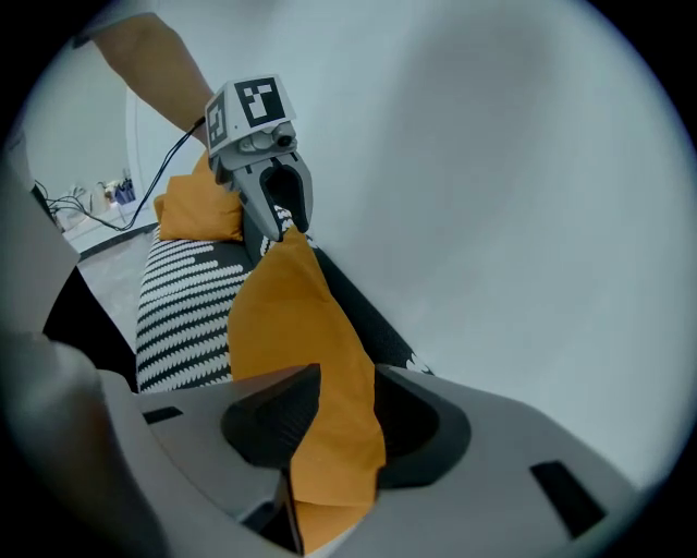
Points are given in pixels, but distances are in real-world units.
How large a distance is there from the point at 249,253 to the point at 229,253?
11.3 centimetres

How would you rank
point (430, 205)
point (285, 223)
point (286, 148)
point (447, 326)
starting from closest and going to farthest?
point (286, 148) → point (430, 205) → point (447, 326) → point (285, 223)

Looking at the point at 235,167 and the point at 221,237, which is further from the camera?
the point at 221,237

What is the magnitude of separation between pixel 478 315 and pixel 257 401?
0.279m

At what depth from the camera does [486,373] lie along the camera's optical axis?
0.694ft

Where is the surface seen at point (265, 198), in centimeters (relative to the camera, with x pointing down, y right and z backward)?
(-10.1, -9.7, -16.9)

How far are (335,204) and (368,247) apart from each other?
0.136 m

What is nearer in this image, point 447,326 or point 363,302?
point 447,326

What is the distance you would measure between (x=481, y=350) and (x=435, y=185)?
0.264m

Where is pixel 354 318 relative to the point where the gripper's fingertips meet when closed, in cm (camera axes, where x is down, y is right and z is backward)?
(2.2, 2.2, -24.4)

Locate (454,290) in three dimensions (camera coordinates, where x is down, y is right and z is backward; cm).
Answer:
(0.9, 16.5, -22.7)

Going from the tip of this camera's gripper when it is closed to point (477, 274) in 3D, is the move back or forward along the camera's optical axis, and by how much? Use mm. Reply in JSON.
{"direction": "forward", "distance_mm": 87}

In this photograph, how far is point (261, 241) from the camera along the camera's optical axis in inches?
23.53

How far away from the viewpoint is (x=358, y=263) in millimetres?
368

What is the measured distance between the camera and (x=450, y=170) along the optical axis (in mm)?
171

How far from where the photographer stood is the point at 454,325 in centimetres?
24.2

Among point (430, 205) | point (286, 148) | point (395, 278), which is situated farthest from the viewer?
point (395, 278)

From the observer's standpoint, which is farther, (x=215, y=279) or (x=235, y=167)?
(x=215, y=279)

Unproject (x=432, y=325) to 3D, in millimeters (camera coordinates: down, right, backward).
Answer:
(75, 155, -275)

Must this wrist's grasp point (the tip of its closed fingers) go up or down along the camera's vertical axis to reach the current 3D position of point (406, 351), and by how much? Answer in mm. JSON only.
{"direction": "down", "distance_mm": 79}

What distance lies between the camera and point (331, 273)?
16.12 inches

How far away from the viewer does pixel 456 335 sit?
242 mm

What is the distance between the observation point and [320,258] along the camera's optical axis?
1.424 feet

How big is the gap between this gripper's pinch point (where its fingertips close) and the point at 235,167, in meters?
0.219

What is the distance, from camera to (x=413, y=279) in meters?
0.278

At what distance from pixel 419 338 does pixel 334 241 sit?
0.299 metres

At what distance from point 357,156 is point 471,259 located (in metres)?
0.270
